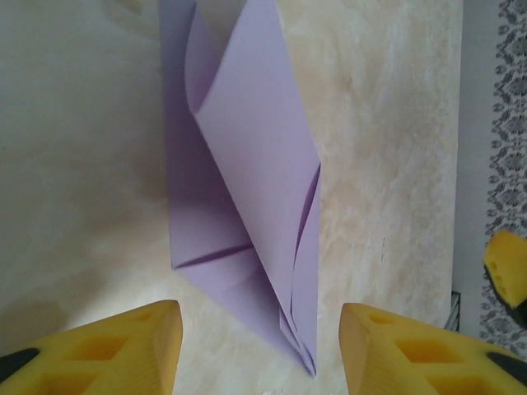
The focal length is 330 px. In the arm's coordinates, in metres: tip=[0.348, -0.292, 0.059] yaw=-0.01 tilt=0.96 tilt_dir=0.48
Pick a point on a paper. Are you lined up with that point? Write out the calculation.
Paper: pixel (218, 230)
Spot straight below the gripper: (172, 288)
Offset right in the picture ≈ 0.023 m
Offset up in the picture ≈ 0.019 m
Picture right, in the arm's axes = (cos(yaw), sin(yaw)) = (cos(-0.01), sin(-0.01)) = (1.000, -0.010)
Picture up, in the arm's axes = (-sin(yaw), cos(yaw)) = (0.010, 1.000)
Move = offset right × picture right + offset up × picture up = 0.023 × (1.000, -0.010) + 0.019 × (0.010, 1.000) = (0.023, 0.019) m
New position = tip + move = (0.348, -0.292) + (0.023, 0.019) = (0.371, -0.273) m
Distance to move = √(0.023² + 0.019²) = 0.030 m
Lined up (within 0.02 m)? 0.030 ≥ 0.02, so no
